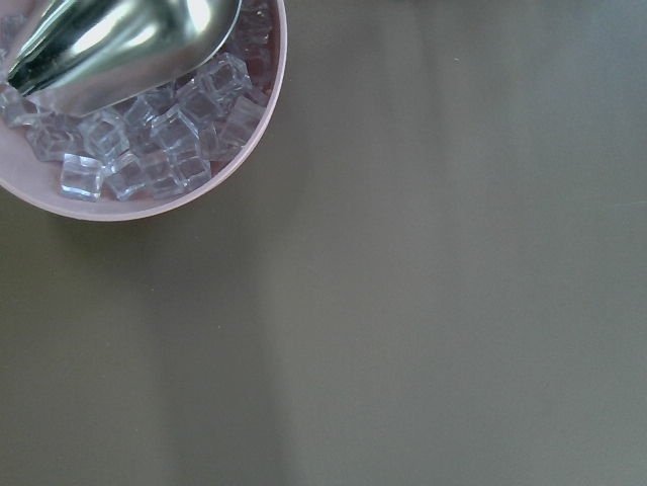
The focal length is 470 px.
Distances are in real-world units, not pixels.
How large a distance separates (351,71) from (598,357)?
288 mm

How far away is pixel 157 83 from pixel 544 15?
0.29m

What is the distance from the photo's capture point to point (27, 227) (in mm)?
360

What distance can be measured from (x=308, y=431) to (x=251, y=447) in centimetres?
4.6

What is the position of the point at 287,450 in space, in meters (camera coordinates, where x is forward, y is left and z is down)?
(0.359, 0.029, 0.160)

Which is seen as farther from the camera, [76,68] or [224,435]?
[224,435]

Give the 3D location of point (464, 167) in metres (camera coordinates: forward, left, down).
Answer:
(0.355, -0.106, -0.056)

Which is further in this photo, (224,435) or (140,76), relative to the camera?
(224,435)

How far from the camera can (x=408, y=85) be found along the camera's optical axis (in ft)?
1.16

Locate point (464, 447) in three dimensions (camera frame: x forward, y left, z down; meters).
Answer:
(0.358, -0.107, 0.157)

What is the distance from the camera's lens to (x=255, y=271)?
1.174ft

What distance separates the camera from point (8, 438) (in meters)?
0.36

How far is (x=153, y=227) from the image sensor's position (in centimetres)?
35.8

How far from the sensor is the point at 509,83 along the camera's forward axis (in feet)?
1.16

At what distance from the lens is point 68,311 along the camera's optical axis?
0.36 m

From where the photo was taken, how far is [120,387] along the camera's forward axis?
1.181 ft

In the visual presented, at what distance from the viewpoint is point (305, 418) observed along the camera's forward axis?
35.9 centimetres

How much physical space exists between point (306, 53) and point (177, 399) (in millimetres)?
282

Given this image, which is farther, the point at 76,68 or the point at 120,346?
the point at 120,346

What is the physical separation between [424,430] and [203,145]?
0.26m
